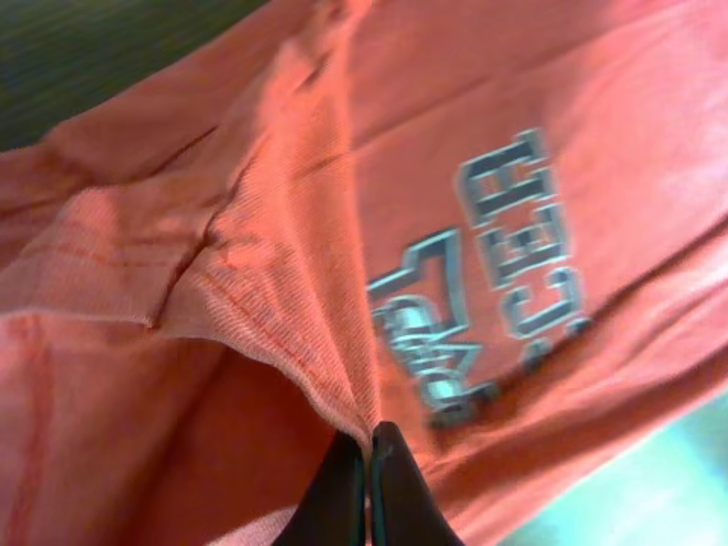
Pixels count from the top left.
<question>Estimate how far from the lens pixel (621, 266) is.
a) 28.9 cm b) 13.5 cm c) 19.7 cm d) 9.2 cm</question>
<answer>a) 28.9 cm</answer>
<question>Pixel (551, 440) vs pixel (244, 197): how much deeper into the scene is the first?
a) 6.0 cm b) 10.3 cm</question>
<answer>b) 10.3 cm</answer>
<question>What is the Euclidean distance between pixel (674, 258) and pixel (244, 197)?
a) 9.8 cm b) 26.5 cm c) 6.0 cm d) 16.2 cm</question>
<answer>b) 26.5 cm</answer>
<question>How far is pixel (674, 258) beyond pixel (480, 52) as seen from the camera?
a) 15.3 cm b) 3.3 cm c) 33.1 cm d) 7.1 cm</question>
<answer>d) 7.1 cm</answer>
